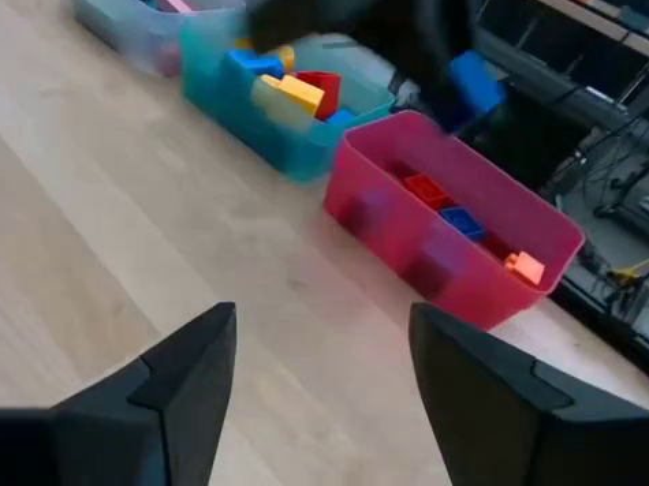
1. What's the forward offset of the blue block located at 459,213 from the fingertips along the tool axis in millimetres? Return JSON.
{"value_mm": 291}
2. Forward gap along the gripper's axis between gripper tips and the teal bin located at 295,139 in millimetres? Return JSON.
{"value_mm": 281}
3. From where this photo was taken, how far away is the orange block located at 522,265 in millimetres? Return JSON.
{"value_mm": 314}
4. gripper has to go right for the blue block located at 459,213? Return JSON.
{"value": true}
5. How far must the arm move sideways so the gripper is aligned with the orange block located at 522,265 in millimetres? Return JSON. Count right as positive.
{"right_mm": 161}
